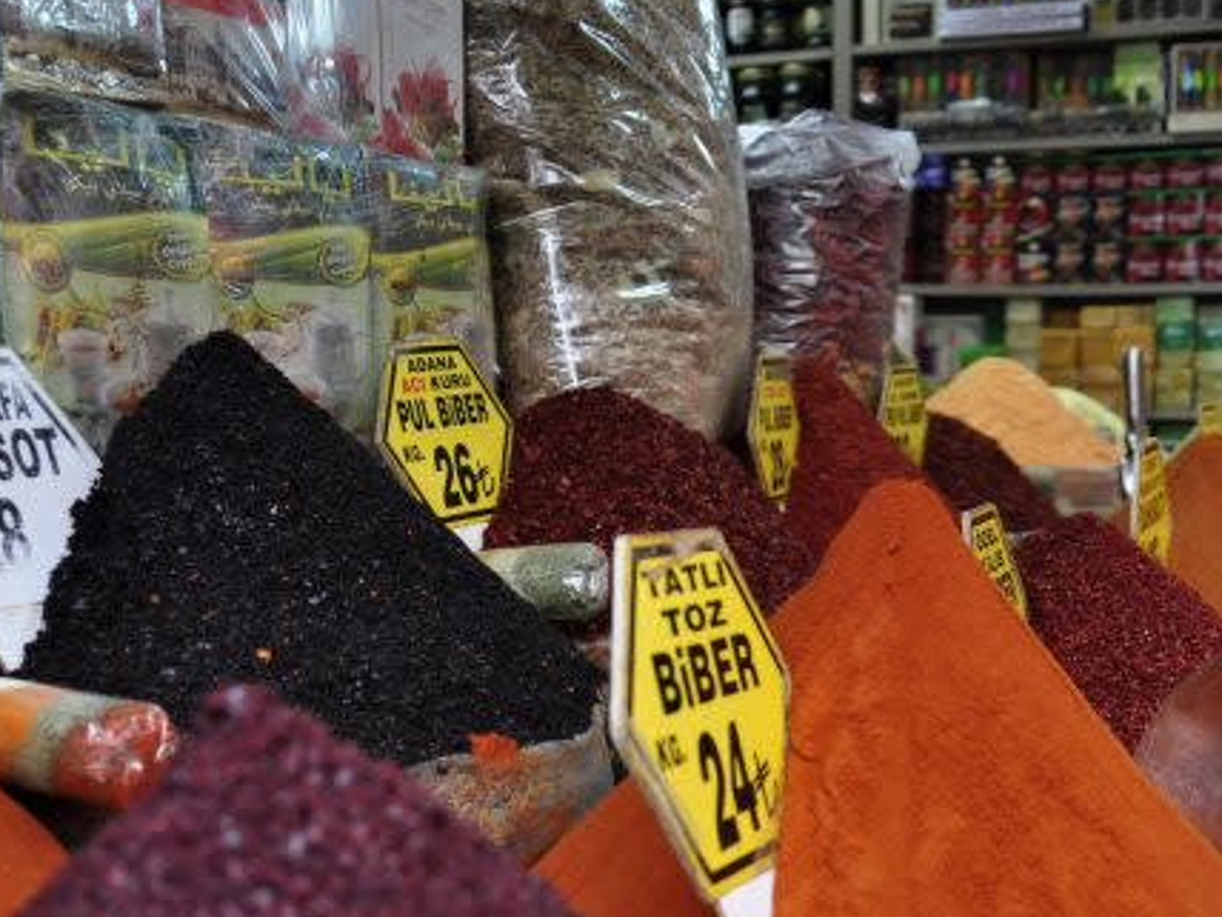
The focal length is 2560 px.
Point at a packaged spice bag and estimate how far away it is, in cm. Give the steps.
Location: (298, 264)
Opposite edges: (261, 132), (355, 432)
Size in pixels = √((355 − 261)² + (432 − 132)²) = 314 px
True size ≈ 22.6 cm
Depth = focal length × true size / size in pixels = 2560 × 22.6 / 314 = 184.3 cm
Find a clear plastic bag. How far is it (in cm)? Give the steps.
Location: (829, 235)
Opposite edges: (823, 112), (863, 395)
Size in pixels = √((863 − 823)² + (395 − 112)²) = 286 px
True size ≈ 27.3 cm
Depth = focal length × true size / size in pixels = 2560 × 27.3 / 286 = 244.4 cm
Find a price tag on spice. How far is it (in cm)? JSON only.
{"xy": [703, 718], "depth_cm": 130.3}
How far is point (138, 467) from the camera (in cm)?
153.0
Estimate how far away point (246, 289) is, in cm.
178.9
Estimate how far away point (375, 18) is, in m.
1.995
